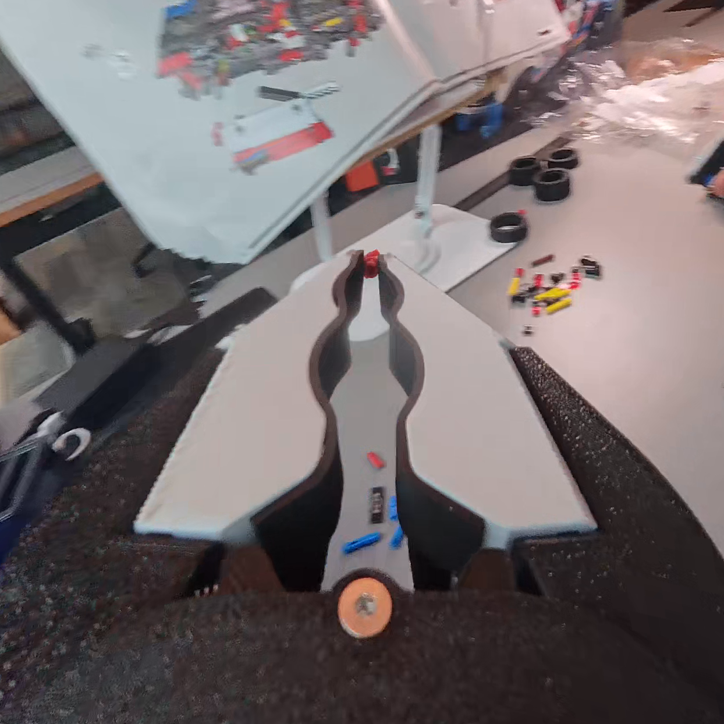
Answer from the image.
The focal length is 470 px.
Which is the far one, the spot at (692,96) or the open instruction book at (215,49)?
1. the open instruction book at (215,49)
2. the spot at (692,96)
2. the spot at (692,96)
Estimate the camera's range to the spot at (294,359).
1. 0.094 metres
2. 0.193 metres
1. 0.094 metres
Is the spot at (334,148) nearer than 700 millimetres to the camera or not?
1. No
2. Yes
2. Yes
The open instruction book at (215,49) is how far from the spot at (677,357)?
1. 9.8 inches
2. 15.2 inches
2. 15.2 inches
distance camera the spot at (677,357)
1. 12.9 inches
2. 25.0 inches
1. 12.9 inches
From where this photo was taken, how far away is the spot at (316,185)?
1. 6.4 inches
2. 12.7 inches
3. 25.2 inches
2. 12.7 inches
